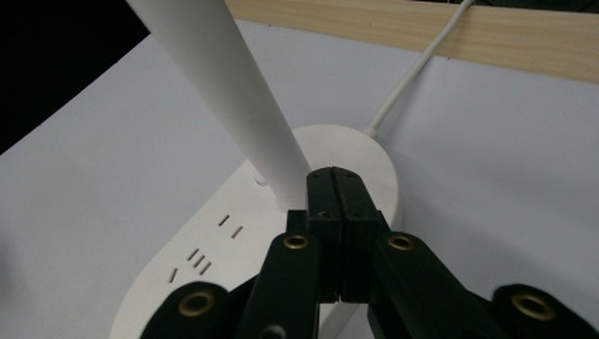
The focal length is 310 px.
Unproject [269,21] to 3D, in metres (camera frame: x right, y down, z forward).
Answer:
(-0.037, -0.181, 0.377)

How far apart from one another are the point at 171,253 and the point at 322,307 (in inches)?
3.88

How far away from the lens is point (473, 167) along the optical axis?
17.3cm

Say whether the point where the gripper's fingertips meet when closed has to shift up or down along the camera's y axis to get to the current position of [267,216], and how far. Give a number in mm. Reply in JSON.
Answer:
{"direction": "down", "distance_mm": 19}

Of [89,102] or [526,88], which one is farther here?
[89,102]

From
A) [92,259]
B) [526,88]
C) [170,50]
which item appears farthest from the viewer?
[92,259]

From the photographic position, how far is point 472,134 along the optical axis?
0.606 feet

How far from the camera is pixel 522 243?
144 mm

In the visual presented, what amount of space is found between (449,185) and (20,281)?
32.4 cm

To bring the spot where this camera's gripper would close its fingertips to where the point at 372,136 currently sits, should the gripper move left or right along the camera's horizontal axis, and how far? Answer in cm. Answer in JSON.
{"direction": "right", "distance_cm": 3.7}

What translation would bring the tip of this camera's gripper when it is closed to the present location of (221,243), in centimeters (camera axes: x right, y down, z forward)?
(-5.0, 3.3, 5.1)

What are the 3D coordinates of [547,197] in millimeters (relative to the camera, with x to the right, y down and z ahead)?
(123, 14, 151)

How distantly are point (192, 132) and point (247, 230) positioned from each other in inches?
5.90

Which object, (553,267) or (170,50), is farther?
(553,267)

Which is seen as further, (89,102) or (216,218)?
(89,102)

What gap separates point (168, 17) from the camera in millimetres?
79

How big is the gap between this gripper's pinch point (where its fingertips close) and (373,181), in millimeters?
52

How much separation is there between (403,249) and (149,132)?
11.57 inches

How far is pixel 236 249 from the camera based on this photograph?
158 mm

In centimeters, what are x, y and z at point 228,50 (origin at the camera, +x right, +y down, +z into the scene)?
(-2.1, -3.5, 9.0)

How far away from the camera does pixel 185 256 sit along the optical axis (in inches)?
6.53

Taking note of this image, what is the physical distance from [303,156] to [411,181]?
0.257 ft

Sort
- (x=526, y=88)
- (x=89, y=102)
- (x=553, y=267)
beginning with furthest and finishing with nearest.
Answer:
(x=89, y=102)
(x=526, y=88)
(x=553, y=267)

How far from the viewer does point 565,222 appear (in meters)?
0.143

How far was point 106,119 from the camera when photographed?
34.4cm

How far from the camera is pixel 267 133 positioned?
0.375 feet

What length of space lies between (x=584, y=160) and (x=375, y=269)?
15.8cm
